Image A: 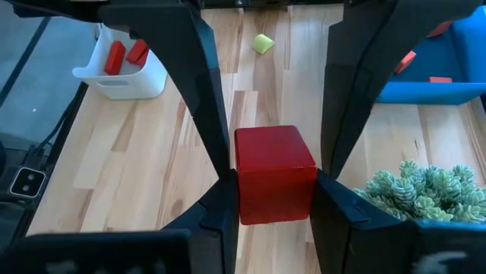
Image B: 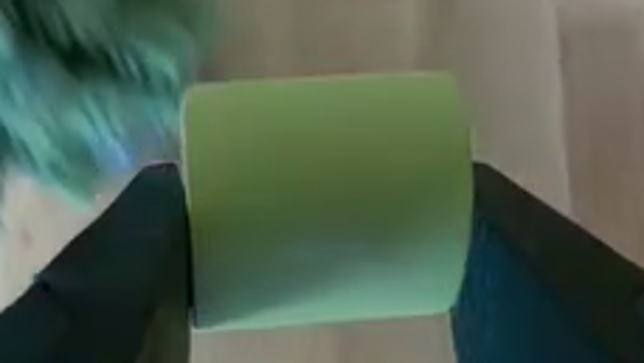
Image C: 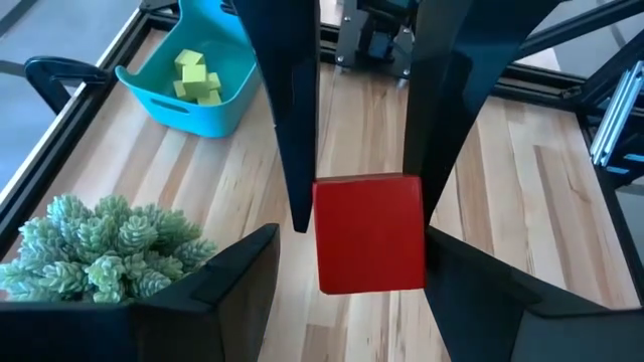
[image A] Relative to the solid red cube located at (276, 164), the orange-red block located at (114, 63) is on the left in the image.
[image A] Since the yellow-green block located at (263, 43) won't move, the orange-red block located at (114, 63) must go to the right in the image to meet it.
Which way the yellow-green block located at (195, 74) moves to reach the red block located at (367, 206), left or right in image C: right.
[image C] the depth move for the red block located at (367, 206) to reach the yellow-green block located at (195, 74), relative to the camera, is farther
